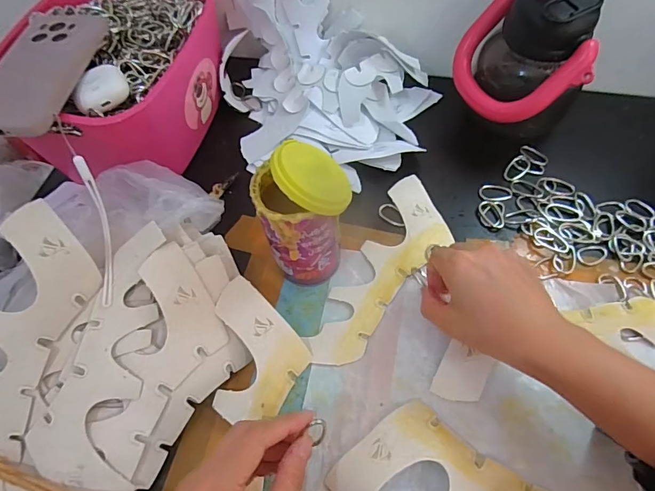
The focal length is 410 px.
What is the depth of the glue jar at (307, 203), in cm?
34.9
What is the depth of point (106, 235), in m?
0.354
